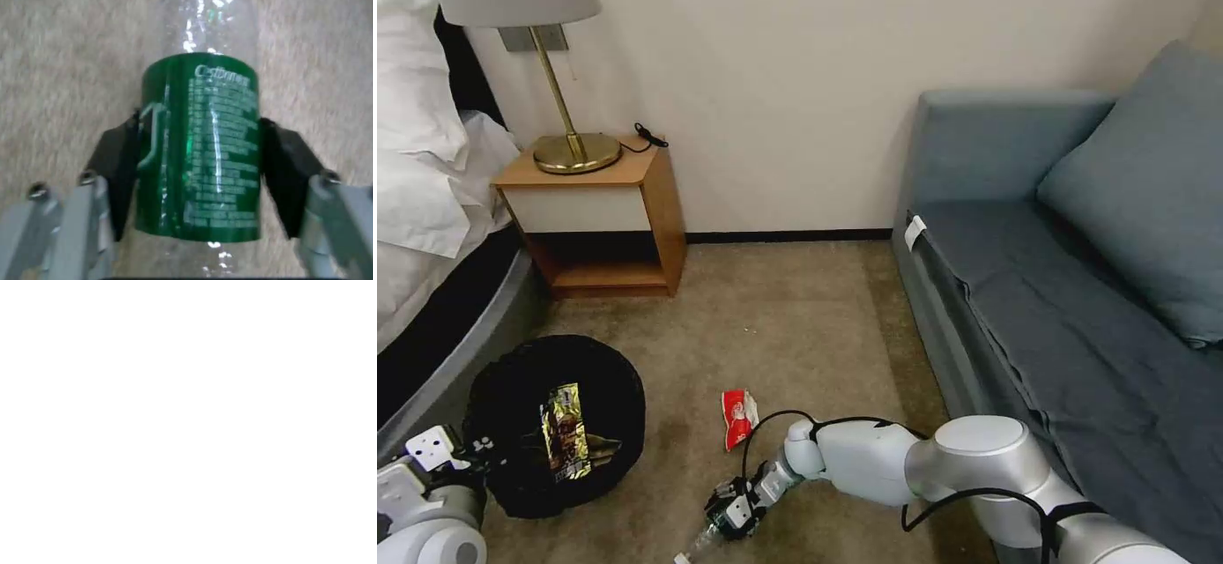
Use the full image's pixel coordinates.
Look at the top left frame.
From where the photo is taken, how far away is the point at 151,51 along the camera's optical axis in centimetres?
13.3

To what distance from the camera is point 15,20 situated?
0.10 m

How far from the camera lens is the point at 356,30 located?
22.5 cm

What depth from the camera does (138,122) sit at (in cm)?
10.8

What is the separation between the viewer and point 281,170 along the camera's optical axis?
97mm

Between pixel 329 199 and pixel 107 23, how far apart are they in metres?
0.12

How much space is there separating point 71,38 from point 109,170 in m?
0.07

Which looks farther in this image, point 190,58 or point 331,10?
point 331,10

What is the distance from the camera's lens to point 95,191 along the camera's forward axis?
7.5 cm

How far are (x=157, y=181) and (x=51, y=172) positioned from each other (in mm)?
54

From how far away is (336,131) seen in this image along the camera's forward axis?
0.647 feet

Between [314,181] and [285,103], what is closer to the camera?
[314,181]

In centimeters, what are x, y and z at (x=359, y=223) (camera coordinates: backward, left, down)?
(-6.6, -4.9, 1.8)

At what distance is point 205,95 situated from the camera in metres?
0.09

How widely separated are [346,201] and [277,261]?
0.10 m

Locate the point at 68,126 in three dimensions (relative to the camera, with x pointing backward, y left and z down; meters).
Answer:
(-0.110, 0.058, -0.005)

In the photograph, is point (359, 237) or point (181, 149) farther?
point (181, 149)
